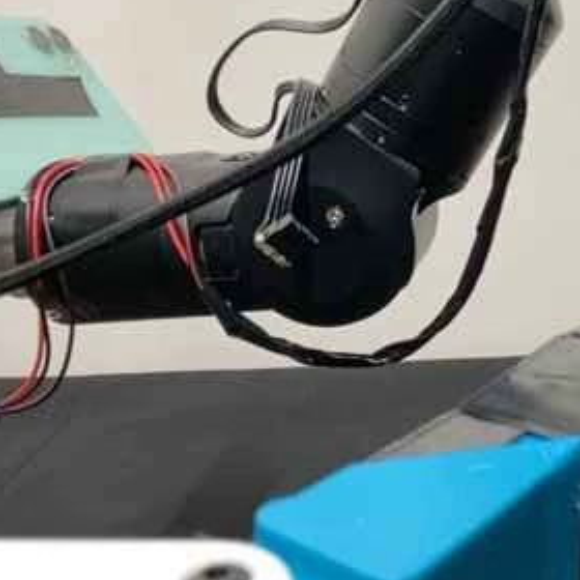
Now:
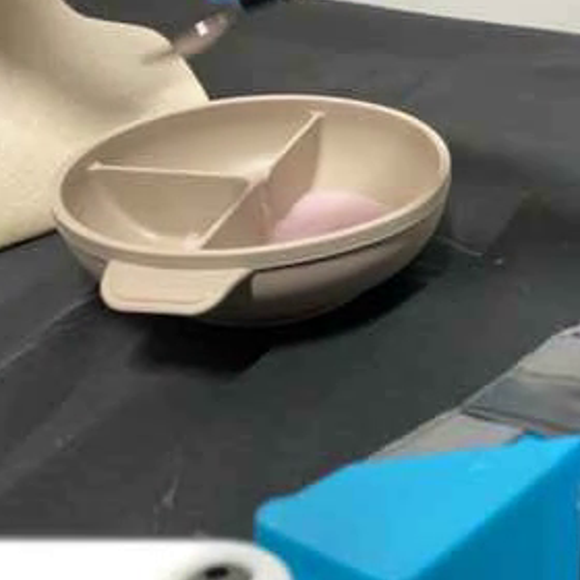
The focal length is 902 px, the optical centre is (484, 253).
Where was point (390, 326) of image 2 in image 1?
out of view
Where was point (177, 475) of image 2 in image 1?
out of view
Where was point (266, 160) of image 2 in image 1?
out of view
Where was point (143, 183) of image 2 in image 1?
out of view
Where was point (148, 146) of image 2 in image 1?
out of view
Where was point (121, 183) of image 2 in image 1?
out of view
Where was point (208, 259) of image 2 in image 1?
out of view
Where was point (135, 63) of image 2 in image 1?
out of view
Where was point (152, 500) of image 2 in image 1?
out of view
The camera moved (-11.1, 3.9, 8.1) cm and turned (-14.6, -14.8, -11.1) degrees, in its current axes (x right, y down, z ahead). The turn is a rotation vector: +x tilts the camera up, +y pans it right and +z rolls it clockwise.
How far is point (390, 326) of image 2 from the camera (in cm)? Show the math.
Same point in image 1: out of view, so can't triangulate
Depth: about 35.8 cm
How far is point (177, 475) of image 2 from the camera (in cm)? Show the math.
Same point in image 1: out of view, so can't triangulate
Depth: about 28.8 cm
